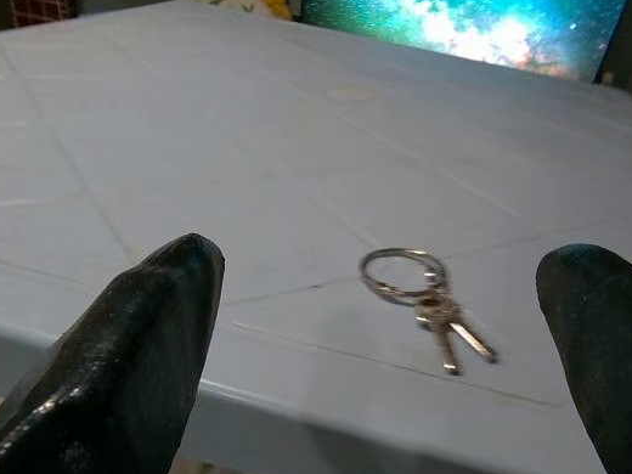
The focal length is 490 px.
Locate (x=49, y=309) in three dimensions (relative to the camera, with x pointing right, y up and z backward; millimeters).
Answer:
(-110, -30, -207)

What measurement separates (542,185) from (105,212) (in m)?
0.312

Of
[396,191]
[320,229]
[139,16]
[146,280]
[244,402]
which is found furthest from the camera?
[139,16]

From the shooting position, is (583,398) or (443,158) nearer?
(583,398)

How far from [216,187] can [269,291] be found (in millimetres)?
102

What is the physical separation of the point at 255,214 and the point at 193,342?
0.202 m

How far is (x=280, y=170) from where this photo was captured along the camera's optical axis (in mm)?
336

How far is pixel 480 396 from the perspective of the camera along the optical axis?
7.52 inches

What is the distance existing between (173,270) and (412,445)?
5.02 inches

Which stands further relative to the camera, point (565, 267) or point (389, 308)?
point (389, 308)

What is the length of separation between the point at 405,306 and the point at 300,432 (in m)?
0.080

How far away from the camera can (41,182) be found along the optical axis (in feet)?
0.940

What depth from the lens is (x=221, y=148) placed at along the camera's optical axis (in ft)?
1.165

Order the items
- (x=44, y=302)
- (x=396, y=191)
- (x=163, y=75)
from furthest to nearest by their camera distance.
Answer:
1. (x=163, y=75)
2. (x=396, y=191)
3. (x=44, y=302)

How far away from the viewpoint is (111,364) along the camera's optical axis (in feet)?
0.202

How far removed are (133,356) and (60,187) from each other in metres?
0.256

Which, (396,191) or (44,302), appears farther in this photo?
(396,191)

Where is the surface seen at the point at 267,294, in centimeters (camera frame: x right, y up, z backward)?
(-2.2, -2.7, -22.7)

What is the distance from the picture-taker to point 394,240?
27.8 cm

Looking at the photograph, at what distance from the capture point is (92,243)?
0.800ft

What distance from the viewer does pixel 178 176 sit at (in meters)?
0.311

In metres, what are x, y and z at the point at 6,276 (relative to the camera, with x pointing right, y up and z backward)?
(-0.135, -0.017, -0.220)

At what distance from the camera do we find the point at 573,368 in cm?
8.9
